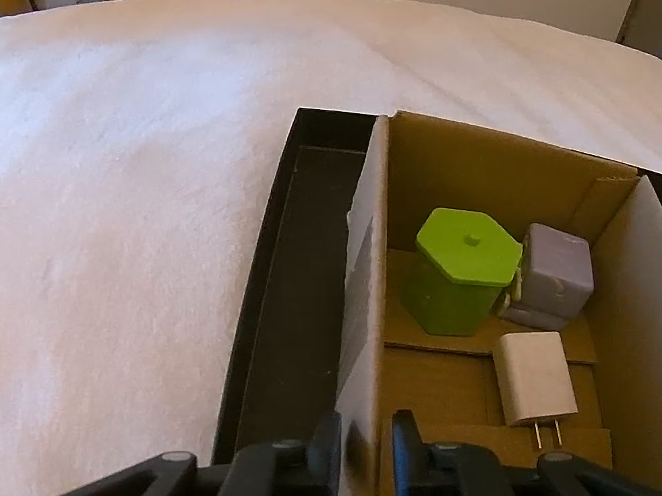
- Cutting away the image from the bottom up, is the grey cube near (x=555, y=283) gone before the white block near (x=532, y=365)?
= no
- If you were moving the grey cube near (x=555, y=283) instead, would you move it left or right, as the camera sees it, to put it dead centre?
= left
